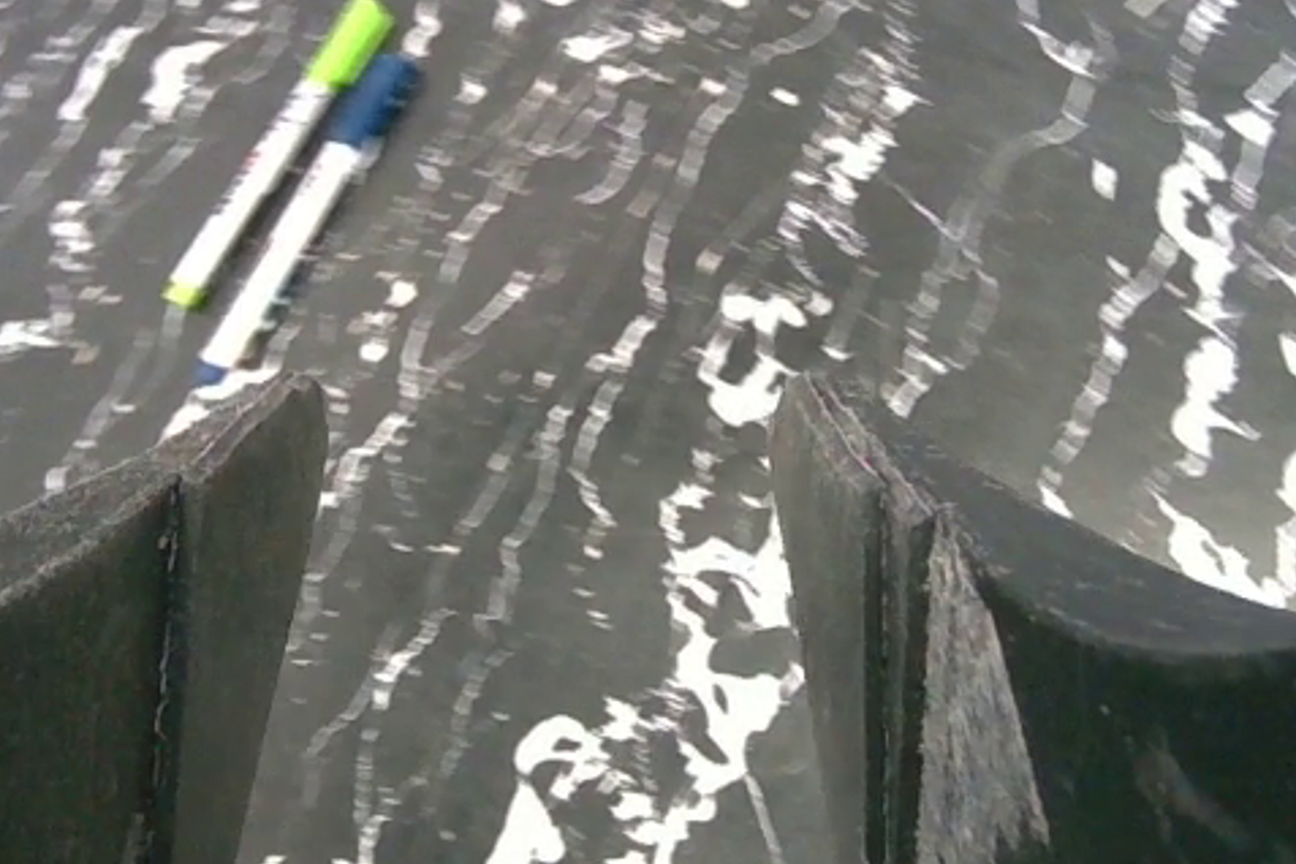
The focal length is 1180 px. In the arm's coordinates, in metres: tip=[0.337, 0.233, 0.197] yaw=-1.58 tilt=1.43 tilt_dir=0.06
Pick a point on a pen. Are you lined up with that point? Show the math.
Pen: pixel (360, 31)
Where the gripper would land if lowered straight down: (876, 670)
Error right in the image: about -0.169 m
Error up in the image: about 0.257 m
Image right, in the arm's axes = (cos(yaw), sin(yaw)) = (cos(-1.58), sin(-1.58)) = (-0.009, -1.000)
Image up, in the arm's axes = (-sin(yaw), cos(yaw)) = (1.000, -0.009)
Move = error right * image right + error up * image up = -0.169 * (-0.009, -1.000) + 0.257 * (1.000, -0.009) = (0.259, 0.167) m
Goal = tip + move = (0.337, 0.233) + (0.259, 0.167) = (0.596, 0.400) m
Distance to move = sqrt(0.259^2 + 0.167^2) = 0.308 m
Lined up (within 0.02 m)? 0.308 >= 0.02, so no
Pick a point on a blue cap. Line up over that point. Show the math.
Blue cap: pixel (368, 112)
Where the gripper would land if lowered straight down: (876, 670)
Error right in the image: about -0.161 m
Error up in the image: about 0.216 m
Image right, in the arm's axes = (cos(yaw), sin(yaw)) = (cos(-1.58), sin(-1.58)) = (-0.009, -1.000)
Image up, in the arm's axes = (-sin(yaw), cos(yaw)) = (1.000, -0.009)
Move = error right * image right + error up * image up = -0.161 * (-0.009, -1.000) + 0.216 * (1.000, -0.009) = (0.217, 0.159) m
Goal = tip + move = (0.337, 0.233) + (0.217, 0.159) = (0.554, 0.392) m
Distance to move = sqrt(0.217^2 + 0.159^2) = 0.269 m
Lined up before moving (within 0.02 m)? 0.269 >= 0.02, so no
